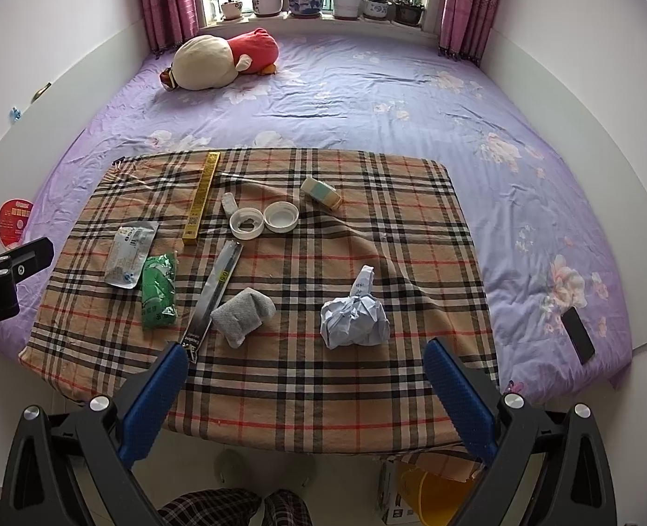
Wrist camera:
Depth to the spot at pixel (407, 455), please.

0.237 metres from the camera.

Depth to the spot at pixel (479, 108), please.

1.063 metres from the camera.

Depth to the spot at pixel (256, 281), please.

0.291 metres from the camera.

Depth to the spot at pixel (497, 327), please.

0.539 metres from the camera.

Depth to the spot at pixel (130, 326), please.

0.252 metres from the camera.

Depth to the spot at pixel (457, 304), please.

0.287 metres from the camera.

